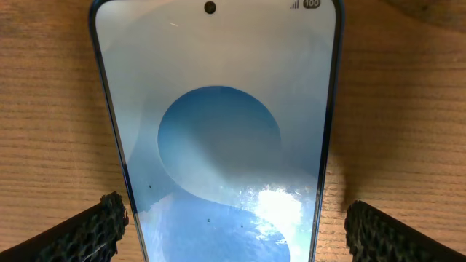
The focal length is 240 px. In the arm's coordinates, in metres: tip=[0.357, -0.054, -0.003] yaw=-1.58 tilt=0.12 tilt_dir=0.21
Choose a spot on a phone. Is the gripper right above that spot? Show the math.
Phone: pixel (217, 68)
Where the gripper would land: (232, 214)
Error right in the picture: about -0.006 m
Error up in the picture: about 0.058 m
Picture right, in the arm's axes = (cos(yaw), sin(yaw)) = (cos(-1.58), sin(-1.58)) = (-0.009, -1.000)
Picture up, in the arm's axes = (-sin(yaw), cos(yaw)) = (1.000, -0.009)
Move = error right * picture right + error up * picture up = -0.006 * (-0.009, -1.000) + 0.058 * (1.000, -0.009) = (0.058, 0.005) m
Target = tip + move = (0.357, -0.054) + (0.058, 0.005) = (0.415, -0.049) m
Distance to move = sqrt(0.058^2 + 0.005^2) = 0.058 m
Lined up (within 0.02 m)? 0.058 >= 0.02, so no
